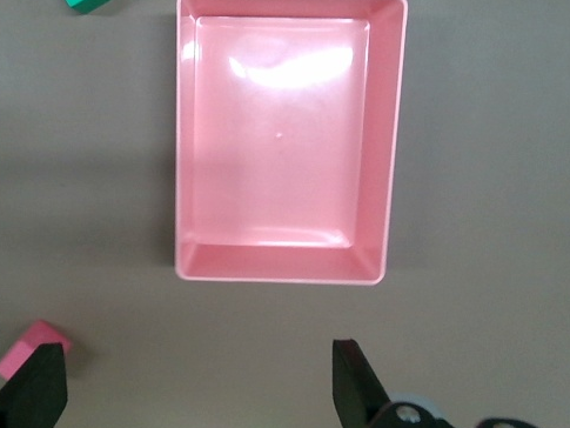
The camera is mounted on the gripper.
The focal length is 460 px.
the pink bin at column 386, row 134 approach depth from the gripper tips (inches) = 14.3
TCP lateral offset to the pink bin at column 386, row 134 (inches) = right by 7.6
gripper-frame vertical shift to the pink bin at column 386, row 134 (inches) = up by 2.8
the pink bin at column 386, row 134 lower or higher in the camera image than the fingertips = higher
